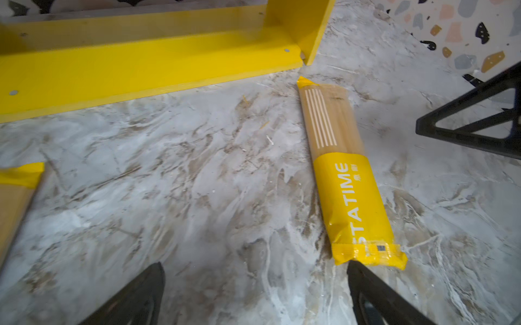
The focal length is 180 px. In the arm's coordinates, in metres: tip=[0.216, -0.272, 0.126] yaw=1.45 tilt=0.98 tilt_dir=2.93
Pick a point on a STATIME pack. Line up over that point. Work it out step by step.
STATIME pack: at (346, 180)
Where the gripper would land: (241, 278)
Gap right in the image ≈ 0.123 m
Gap up in the image ≈ 0.097 m
Image right, in the arm's axes = (cos(yaw), sin(yaw)) = (cos(1.45), sin(1.45)) = (0.121, 0.993)
Image up, in the arm's axes = (-sin(yaw), cos(yaw)) = (-0.993, 0.121)
Move = gap right × image right + gap up × image up = 0.123 × (0.121, 0.993) + 0.097 × (-0.993, 0.121) = (-0.081, 0.134) m
Goal = tip + move = (0.216, -0.272) + (-0.081, 0.134) = (0.135, -0.138) m
Distance to move = √((-0.081)² + 0.134²) = 0.157 m
Already lined up (within 0.02 m)? 0.157 ≥ 0.02, so no
